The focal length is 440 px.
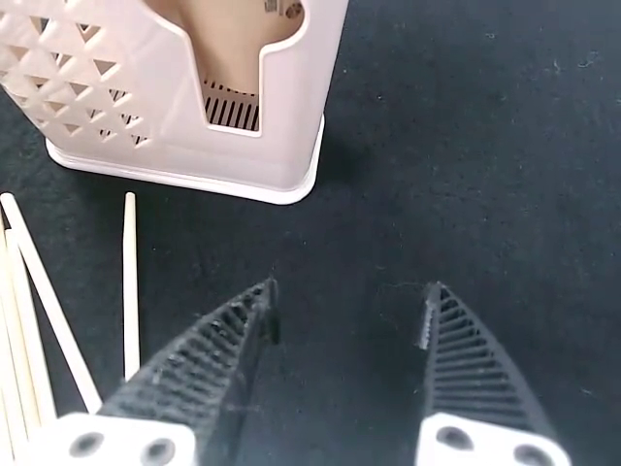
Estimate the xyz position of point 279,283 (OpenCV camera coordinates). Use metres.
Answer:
(-0.012, 0.027, 0.207)

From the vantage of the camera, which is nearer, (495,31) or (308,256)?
(308,256)

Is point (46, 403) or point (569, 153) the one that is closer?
point (46, 403)

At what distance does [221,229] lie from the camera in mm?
215

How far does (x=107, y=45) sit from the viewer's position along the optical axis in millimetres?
142

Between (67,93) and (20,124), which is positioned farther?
(20,124)

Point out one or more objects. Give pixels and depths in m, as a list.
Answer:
- single chopstick (129, 281): 0.202 m

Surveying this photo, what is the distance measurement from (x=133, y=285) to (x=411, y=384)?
0.435 feet

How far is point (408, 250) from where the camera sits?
0.713 ft

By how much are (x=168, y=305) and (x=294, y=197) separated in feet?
0.26

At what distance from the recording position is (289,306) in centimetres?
20.4

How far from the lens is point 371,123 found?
24.3 cm

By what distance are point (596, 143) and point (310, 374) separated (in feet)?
0.67

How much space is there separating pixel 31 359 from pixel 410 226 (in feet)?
0.60

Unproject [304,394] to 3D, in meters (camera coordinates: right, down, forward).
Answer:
(0.000, 0.073, 0.191)

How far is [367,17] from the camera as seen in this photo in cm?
27.1

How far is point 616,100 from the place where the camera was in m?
0.26

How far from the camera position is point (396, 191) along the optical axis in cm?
22.8
